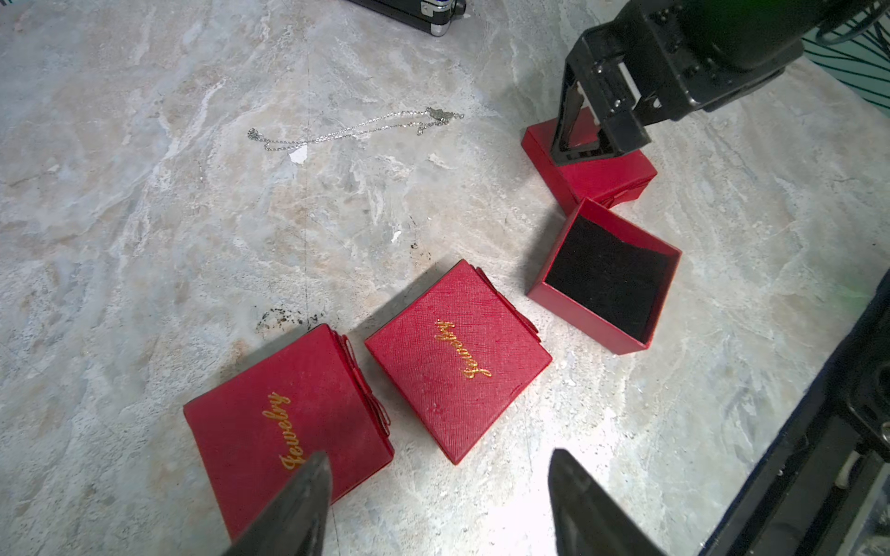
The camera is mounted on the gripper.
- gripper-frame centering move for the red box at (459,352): right: 0.5 inches / down: 1.4 inches
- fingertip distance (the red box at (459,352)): 3.9 inches
